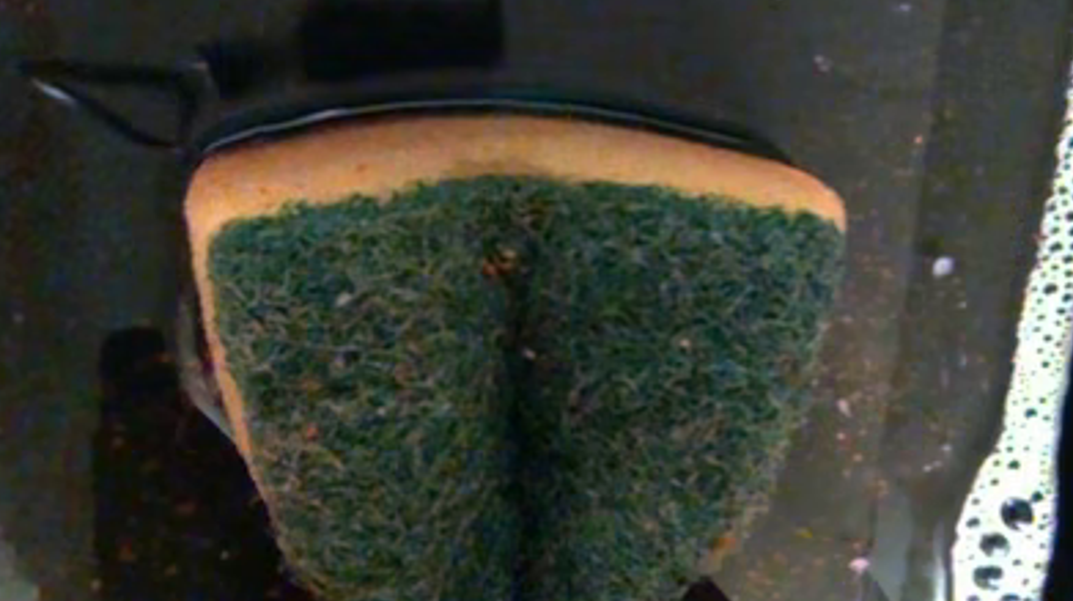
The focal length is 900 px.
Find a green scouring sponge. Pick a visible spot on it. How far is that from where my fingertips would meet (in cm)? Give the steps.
Where the fingertips would meet: pixel (481, 558), depth ≈ 9.5 cm
Green scouring sponge: pixel (517, 295), depth ≈ 7.7 cm
Forward = object depth - fingertip depth = 7.7 - 9.5 = -1.8 cm
Right of the fingertips ≈ 0.3 cm
Down from the fingertips ≈ -2.9 cm
Straight-line distance = √(forward² + right² + down²) = √((-1.8)² + 0.3² + (-2.9)²) = 3.4 cm
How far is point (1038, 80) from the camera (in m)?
0.099
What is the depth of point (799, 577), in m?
0.104
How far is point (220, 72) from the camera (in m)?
0.085
